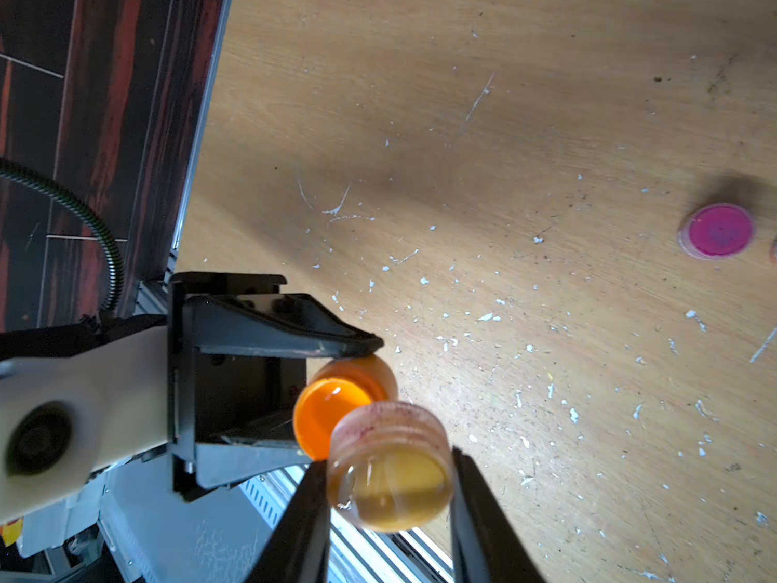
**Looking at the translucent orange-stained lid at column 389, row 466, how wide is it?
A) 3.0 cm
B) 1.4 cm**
A) 3.0 cm

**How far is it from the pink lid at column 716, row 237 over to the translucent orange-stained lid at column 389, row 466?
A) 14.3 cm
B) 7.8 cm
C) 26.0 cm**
C) 26.0 cm

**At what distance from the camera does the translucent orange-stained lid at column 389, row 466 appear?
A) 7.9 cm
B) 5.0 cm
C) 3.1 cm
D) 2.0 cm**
A) 7.9 cm

